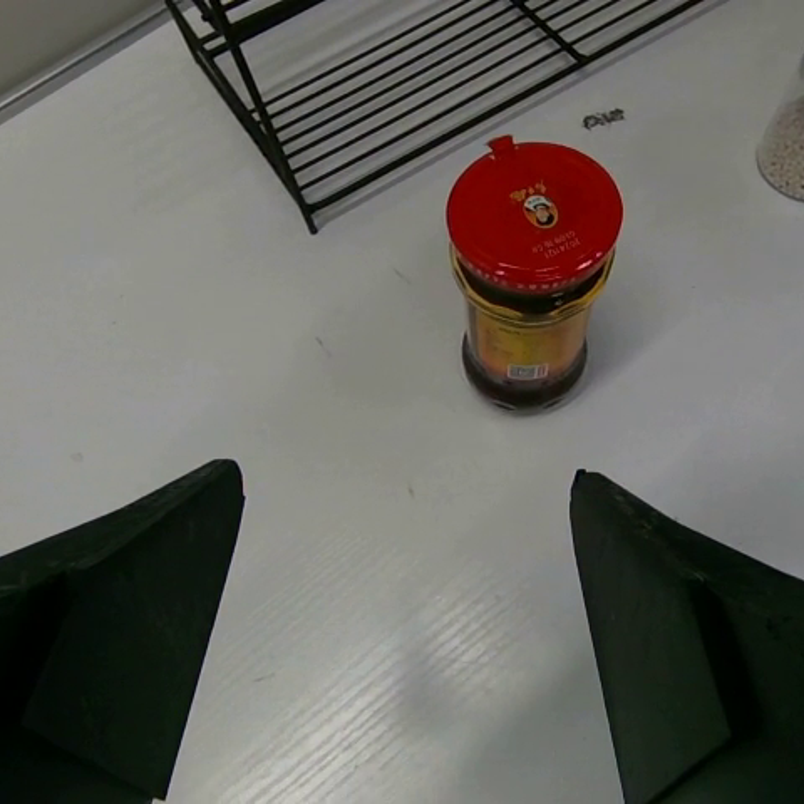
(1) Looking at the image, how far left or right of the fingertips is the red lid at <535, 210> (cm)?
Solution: right 4.4 centimetres
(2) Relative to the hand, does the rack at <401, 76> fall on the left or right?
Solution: left
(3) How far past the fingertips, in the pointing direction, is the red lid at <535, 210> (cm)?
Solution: about 13.0 centimetres
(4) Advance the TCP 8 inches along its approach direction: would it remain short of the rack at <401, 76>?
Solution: yes
